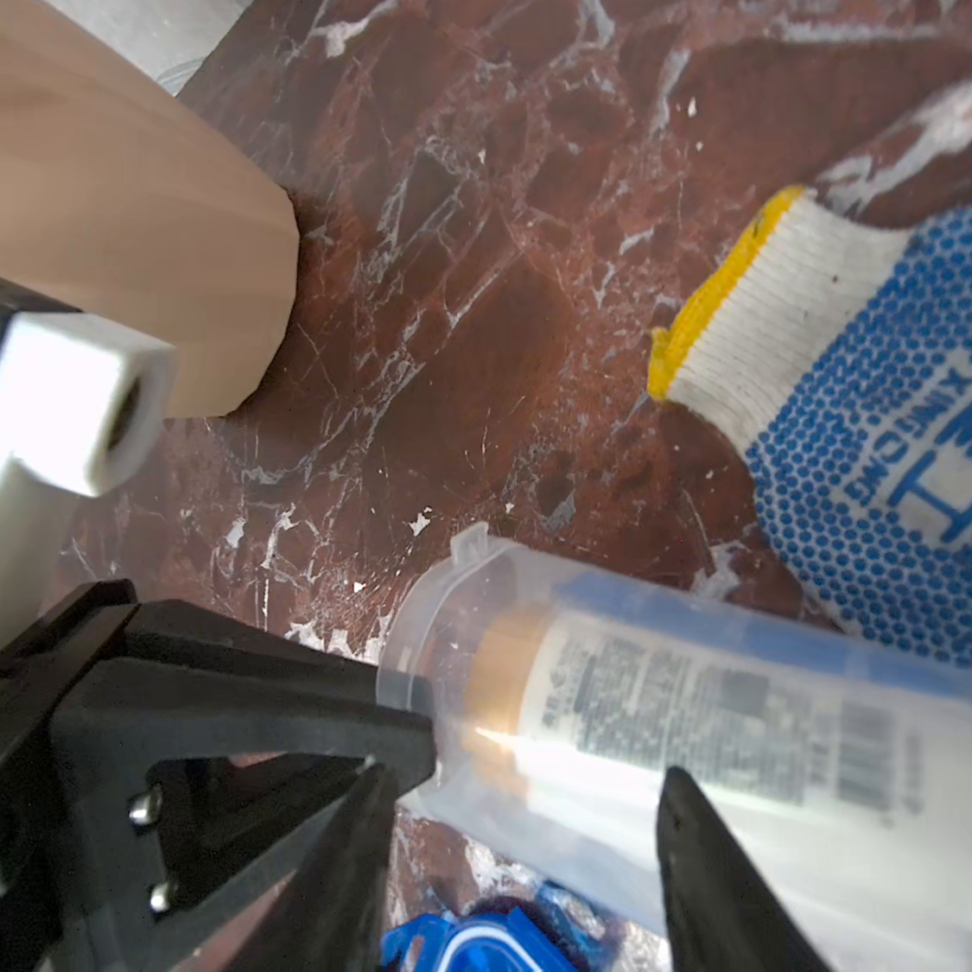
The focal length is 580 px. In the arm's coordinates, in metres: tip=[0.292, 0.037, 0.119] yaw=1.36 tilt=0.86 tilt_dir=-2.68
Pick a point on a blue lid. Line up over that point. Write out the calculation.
Blue lid: pixel (489, 941)
Going straight down, the gripper lands at: (643, 725)
Offset right in the picture ≈ -0.090 m
Offset up in the picture ≈ -0.095 m
Picture right, in the arm's axes = (cos(yaw), sin(yaw)) = (cos(1.36), sin(1.36)) = (0.209, 0.978)
Picture up, in the arm's axes = (-sin(yaw), cos(yaw)) = (-0.978, 0.209)
Move = offset right × picture right + offset up × picture up = -0.090 × (0.209, 0.978) + (-0.095) × (-0.978, 0.209) = (0.074, -0.108) m
Target = tip + move = (0.292, 0.037) + (0.074, -0.108) = (0.366, -0.071) m
Distance to move = √(0.074² + (-0.108)²) = 0.131 m
Lined up before the move (within 0.02 m)? 0.131 ≥ 0.02, so no
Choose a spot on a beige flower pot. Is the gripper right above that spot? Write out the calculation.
Beige flower pot: pixel (46, 174)
Going straight down, the gripper lands at: (643, 725)
Offset right in the picture ≈ -0.223 m
Offset up in the picture ≈ 0.177 m
Picture right, in the arm's axes = (cos(yaw), sin(yaw)) = (cos(1.36), sin(1.36)) = (0.209, 0.978)
Picture up, in the arm's axes = (-sin(yaw), cos(yaw)) = (-0.978, 0.209)
Move = offset right × picture right + offset up × picture up = -0.223 × (0.209, 0.978) + 0.177 × (-0.978, 0.209) = (-0.220, -0.181) m
Target = tip + move = (0.292, 0.037) + (-0.220, -0.181) = (0.072, -0.144) m
Distance to move = √((-0.220)² + (-0.181)²) = 0.285 m
Lined up (within 0.02 m)? 0.285 ≥ 0.02, so no
